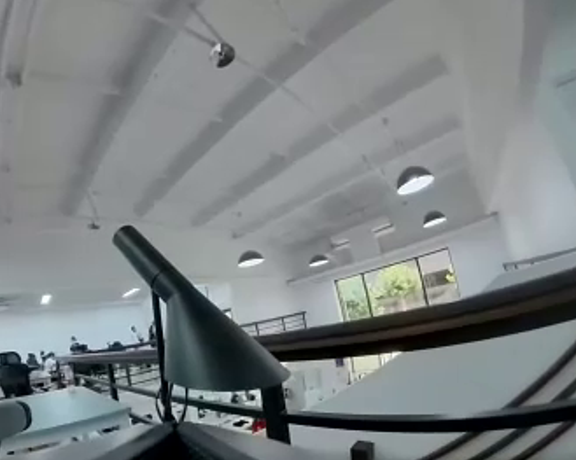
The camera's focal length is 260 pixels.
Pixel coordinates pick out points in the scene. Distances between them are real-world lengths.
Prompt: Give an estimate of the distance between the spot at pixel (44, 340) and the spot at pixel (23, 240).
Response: approx. 9.7 ft

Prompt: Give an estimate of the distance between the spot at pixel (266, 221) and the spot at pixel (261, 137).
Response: approx. 8.3 ft

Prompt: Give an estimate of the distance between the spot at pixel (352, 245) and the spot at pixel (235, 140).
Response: approx. 13.0 ft

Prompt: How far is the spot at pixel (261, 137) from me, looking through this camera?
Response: approx. 14.0 ft

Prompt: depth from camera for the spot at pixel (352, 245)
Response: approx. 22.4 ft

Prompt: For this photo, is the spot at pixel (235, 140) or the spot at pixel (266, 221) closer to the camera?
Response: the spot at pixel (235, 140)

